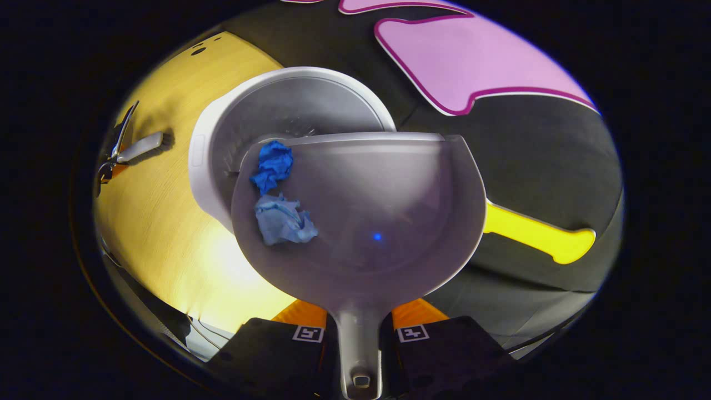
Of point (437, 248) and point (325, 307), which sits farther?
point (437, 248)

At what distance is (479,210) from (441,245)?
4.6 cm

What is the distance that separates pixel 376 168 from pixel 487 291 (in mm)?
641

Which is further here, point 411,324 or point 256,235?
point 256,235

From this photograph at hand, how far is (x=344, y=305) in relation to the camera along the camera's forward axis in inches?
3.80

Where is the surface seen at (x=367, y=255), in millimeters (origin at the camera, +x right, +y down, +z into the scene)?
(10, 51, 151)

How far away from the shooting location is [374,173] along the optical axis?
0.529ft

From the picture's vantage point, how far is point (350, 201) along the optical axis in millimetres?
162

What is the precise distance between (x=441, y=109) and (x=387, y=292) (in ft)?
0.726

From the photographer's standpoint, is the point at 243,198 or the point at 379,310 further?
the point at 243,198

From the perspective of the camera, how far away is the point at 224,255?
1.035 feet

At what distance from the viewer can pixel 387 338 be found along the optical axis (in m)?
0.063

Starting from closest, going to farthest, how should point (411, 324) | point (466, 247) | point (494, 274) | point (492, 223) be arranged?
point (411, 324) < point (466, 247) < point (492, 223) < point (494, 274)

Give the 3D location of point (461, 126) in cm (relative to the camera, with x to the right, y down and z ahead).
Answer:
(13.4, -11.3, 17.9)

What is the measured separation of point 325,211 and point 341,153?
0.209 feet

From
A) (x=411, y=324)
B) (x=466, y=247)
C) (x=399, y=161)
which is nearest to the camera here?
(x=411, y=324)

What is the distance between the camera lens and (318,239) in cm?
15.3

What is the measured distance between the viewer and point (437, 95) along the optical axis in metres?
0.151

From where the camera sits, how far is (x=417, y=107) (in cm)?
20.5

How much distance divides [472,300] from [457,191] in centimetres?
61.8

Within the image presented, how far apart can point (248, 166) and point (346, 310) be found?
15.8cm

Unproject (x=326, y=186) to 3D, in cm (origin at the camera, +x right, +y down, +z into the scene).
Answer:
(-2.8, -1.8, 16.1)

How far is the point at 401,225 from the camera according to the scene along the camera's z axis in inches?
6.17
